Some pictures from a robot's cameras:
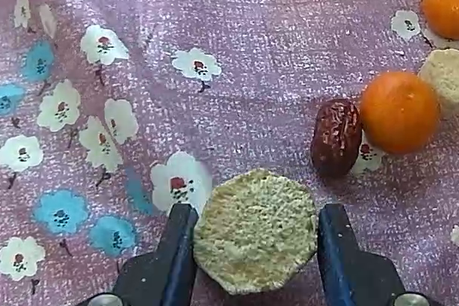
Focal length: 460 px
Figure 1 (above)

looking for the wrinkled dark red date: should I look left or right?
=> right
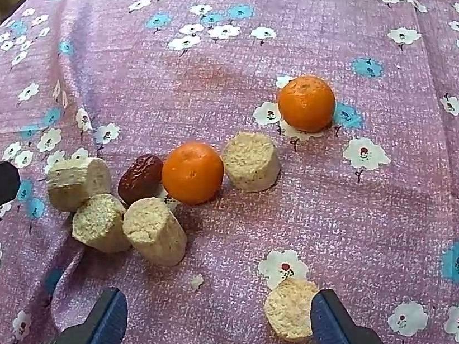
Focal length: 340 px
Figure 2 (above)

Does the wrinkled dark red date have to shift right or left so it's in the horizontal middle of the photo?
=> right
